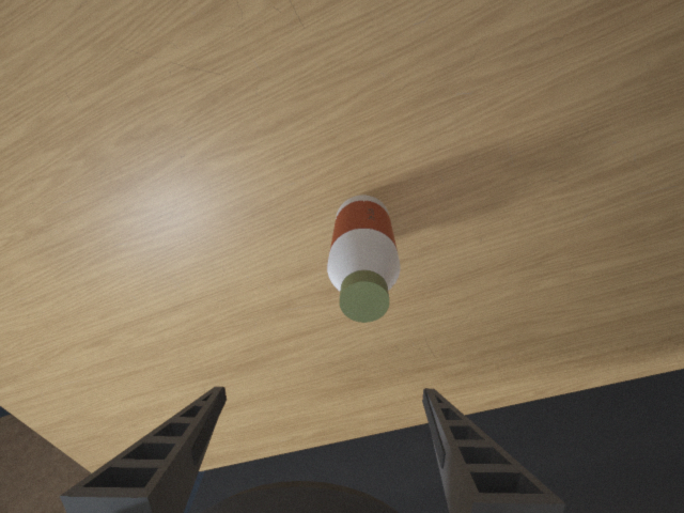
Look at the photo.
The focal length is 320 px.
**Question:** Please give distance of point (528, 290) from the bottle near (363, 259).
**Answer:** 223mm

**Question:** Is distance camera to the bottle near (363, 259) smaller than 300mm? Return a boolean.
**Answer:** true

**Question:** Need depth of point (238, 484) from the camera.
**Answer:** 705mm

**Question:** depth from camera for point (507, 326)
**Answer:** 353mm

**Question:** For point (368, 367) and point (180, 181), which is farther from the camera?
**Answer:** point (368, 367)

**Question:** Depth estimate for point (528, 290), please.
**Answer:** 330mm

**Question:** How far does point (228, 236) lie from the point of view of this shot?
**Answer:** 318mm

